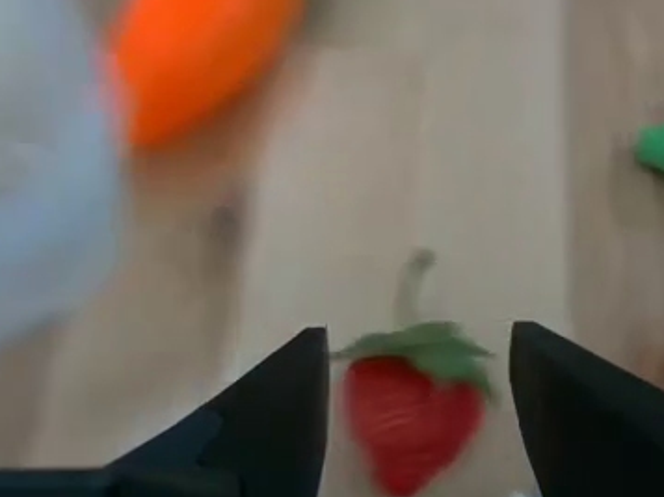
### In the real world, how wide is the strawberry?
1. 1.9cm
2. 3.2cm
2.

